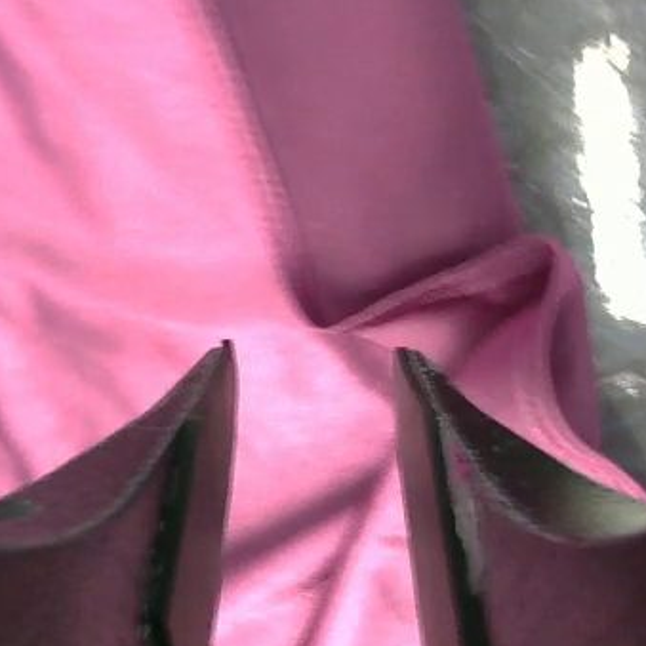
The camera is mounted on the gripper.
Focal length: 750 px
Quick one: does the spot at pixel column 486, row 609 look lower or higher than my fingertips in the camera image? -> Lower
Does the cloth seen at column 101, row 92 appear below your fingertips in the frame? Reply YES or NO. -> NO
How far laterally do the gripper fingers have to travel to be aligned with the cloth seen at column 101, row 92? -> Left 0.056 m
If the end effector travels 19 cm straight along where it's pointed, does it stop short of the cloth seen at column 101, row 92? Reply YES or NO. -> NO
